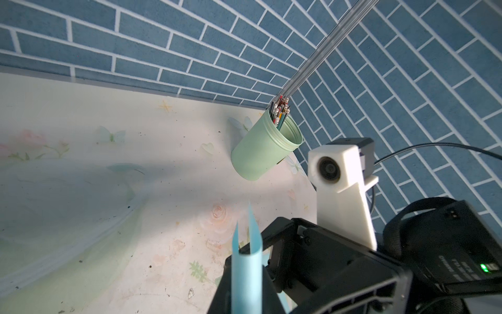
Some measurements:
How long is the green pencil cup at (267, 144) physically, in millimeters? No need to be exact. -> 182 mm
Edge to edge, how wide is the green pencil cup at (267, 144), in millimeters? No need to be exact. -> 96 mm
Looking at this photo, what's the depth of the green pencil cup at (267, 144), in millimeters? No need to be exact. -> 379 mm
